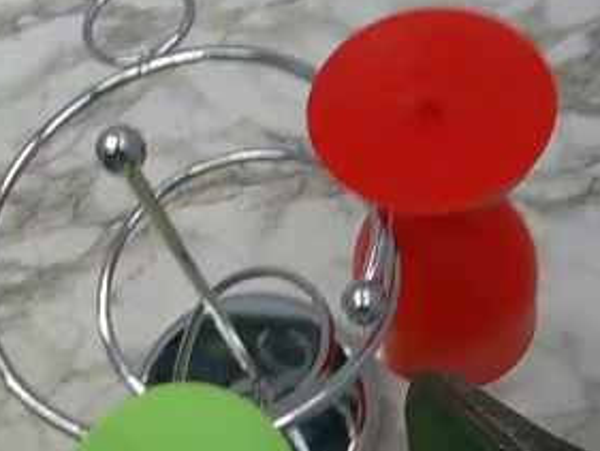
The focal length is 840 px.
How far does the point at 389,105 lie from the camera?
0.267 m

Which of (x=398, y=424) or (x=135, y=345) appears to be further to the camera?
(x=135, y=345)

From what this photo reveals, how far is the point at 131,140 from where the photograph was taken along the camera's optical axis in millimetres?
217

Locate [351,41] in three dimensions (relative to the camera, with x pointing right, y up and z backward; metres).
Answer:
(0.016, 0.059, -0.279)

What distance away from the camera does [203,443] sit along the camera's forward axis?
24.5 cm

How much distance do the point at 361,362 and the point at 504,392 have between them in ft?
0.780

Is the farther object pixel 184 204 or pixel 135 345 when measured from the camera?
pixel 184 204

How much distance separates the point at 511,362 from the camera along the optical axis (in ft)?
1.243

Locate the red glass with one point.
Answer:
(438, 174)

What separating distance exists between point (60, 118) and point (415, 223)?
0.445ft

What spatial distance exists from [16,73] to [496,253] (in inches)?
17.41

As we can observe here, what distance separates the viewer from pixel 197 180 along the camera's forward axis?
0.568 metres

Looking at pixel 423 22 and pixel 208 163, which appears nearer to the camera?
pixel 423 22

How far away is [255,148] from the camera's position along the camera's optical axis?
0.573 m

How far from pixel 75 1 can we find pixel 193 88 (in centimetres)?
13.6

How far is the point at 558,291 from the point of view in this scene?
50.5cm

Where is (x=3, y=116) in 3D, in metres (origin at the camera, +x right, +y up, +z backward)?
(-0.221, 0.081, -0.614)

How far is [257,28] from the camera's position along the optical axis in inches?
24.37
